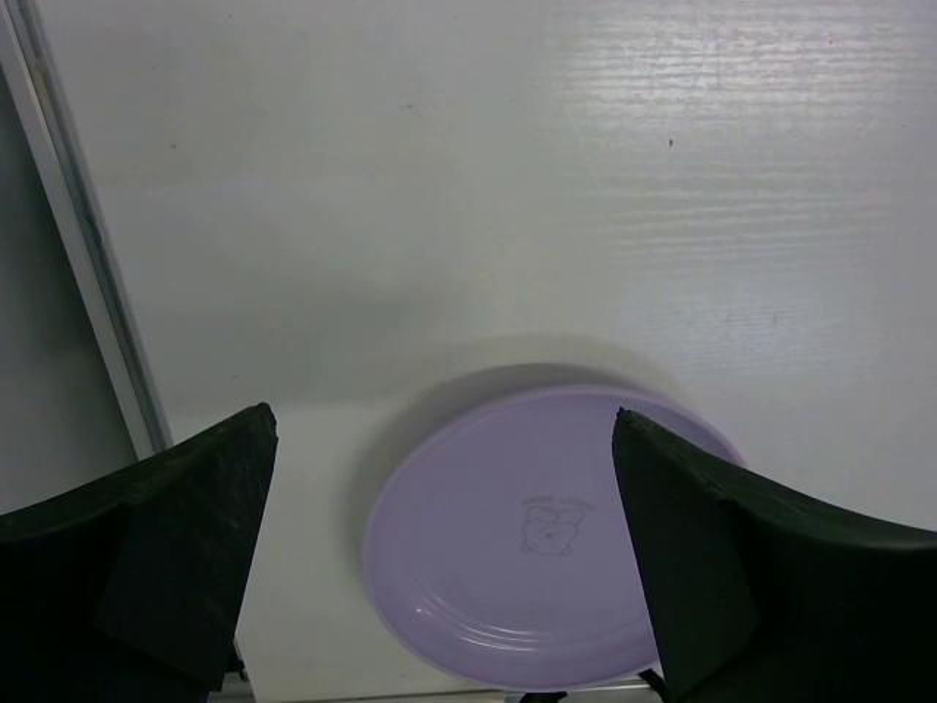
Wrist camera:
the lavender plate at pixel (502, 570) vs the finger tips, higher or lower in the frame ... lower
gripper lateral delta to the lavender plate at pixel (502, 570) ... right: 2 cm
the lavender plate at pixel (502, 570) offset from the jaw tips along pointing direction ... 3 cm
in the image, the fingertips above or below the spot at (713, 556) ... above
